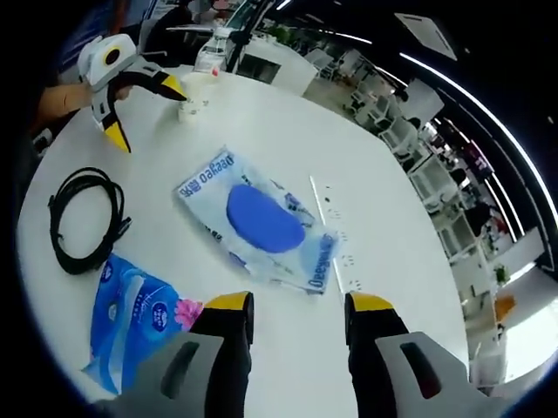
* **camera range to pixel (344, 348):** 0.188 m
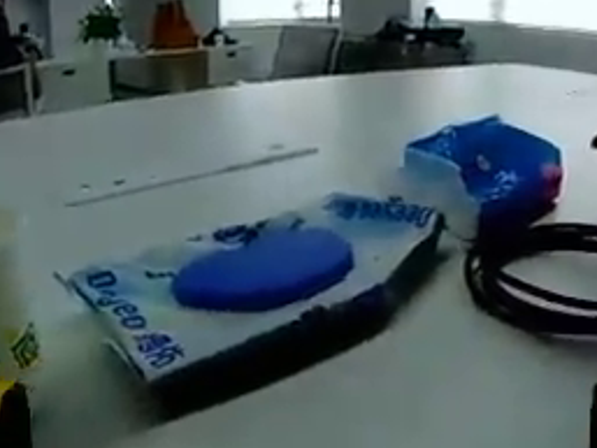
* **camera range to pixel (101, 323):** 0.214 m
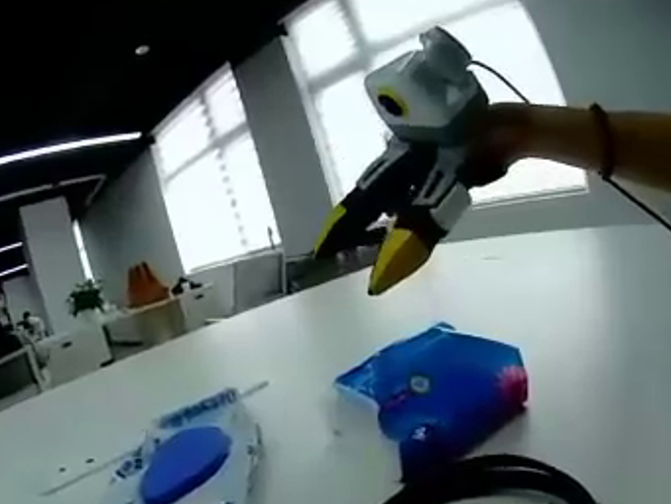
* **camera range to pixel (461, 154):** 0.293 m
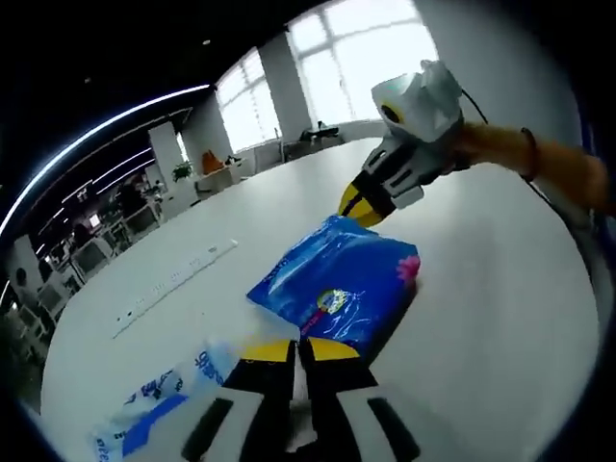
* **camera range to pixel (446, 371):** 0.098 m
